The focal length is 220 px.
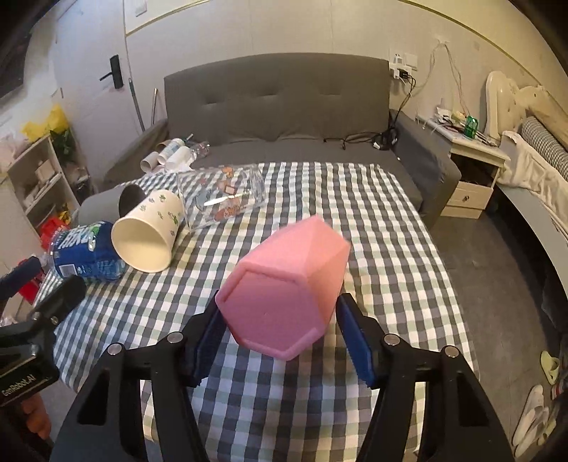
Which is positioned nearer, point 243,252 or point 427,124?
point 243,252

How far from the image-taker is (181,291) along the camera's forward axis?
0.194 m

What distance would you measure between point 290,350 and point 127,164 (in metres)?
1.070

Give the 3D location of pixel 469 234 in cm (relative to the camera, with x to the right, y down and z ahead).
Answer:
(103.9, -2.5, 89.8)

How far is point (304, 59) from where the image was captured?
2.496 feet

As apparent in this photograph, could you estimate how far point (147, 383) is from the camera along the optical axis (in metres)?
0.126

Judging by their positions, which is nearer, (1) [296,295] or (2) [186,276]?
(1) [296,295]

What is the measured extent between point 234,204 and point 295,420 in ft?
0.771

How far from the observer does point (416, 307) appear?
0.167 metres

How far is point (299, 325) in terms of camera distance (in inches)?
3.69

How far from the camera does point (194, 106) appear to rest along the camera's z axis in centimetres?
92.5

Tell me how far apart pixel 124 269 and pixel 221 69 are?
1061 millimetres

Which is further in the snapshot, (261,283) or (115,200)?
(115,200)

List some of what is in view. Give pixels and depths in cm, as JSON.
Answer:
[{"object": "pink cup", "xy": [284, 291], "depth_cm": 9.2}, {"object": "checked worktop", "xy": [390, 248], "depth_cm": 21.8}]

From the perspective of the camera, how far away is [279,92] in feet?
2.843

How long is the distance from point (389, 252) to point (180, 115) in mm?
1207

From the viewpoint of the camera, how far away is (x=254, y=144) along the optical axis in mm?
958

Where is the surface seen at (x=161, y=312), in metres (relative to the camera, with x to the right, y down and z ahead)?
(-0.116, 0.070, 0.177)
